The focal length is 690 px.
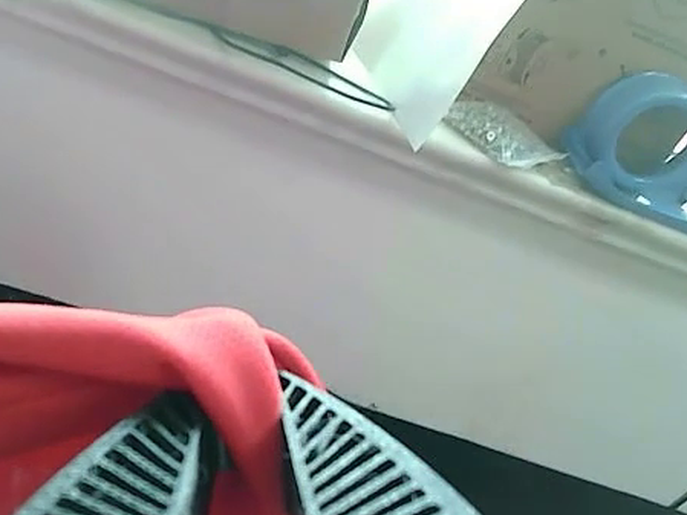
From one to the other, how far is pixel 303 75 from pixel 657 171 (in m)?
0.267

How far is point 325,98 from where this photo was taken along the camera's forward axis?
484mm

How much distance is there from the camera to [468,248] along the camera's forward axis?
0.553 meters

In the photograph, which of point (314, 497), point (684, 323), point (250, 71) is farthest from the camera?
point (684, 323)

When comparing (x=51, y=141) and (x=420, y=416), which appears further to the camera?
(x=420, y=416)

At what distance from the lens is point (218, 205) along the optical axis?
1.779 ft

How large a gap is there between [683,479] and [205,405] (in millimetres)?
681

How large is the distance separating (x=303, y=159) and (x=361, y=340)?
180mm

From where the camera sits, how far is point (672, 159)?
1.743 ft

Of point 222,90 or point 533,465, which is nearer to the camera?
point 222,90

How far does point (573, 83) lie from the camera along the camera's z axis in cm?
53.2

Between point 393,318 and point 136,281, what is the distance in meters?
0.223

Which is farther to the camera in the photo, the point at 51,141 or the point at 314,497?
the point at 51,141

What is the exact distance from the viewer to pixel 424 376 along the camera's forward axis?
0.629m

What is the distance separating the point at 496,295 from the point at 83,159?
34.6 cm

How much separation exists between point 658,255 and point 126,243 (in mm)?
414

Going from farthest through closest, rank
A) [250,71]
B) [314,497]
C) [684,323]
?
[684,323]
[250,71]
[314,497]

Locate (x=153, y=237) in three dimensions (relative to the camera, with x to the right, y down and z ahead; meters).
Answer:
(-0.156, -0.016, 0.562)

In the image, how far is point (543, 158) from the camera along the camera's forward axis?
1.701ft

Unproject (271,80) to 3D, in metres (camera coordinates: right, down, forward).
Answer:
(-0.050, -0.123, 0.480)

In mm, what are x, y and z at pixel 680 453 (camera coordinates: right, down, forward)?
(303, 178, 661)

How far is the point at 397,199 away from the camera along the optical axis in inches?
20.90

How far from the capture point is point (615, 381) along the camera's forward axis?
620mm
